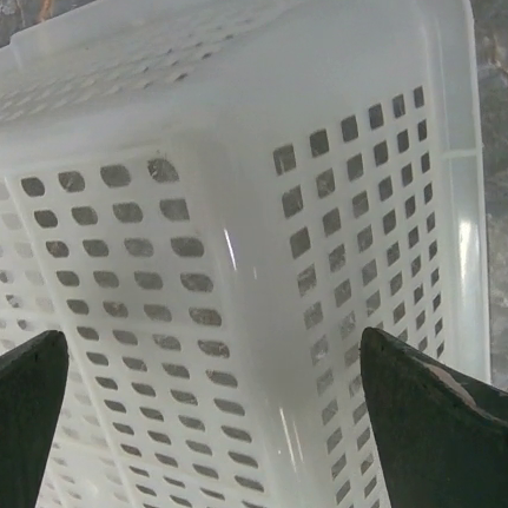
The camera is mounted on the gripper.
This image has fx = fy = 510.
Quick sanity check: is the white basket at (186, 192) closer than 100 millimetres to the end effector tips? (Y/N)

Y.

